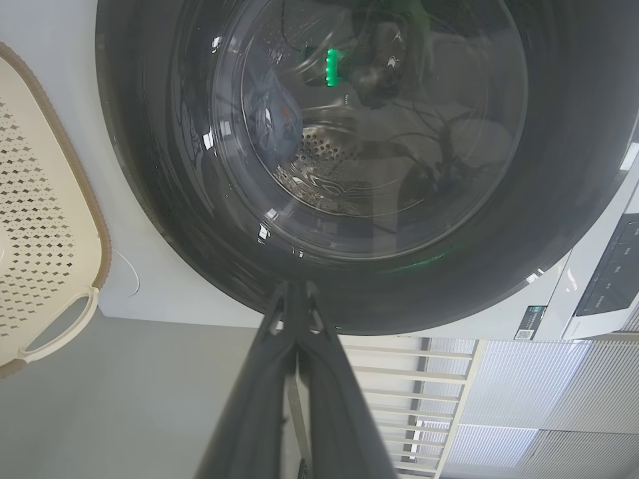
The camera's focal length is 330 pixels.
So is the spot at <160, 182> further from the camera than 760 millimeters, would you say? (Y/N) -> N
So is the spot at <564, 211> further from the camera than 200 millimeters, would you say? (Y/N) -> Y
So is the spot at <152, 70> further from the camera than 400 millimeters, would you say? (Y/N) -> N
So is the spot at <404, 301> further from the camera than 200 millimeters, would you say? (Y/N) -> Y
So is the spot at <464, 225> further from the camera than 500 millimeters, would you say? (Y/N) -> N
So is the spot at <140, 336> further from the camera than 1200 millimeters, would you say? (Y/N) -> N
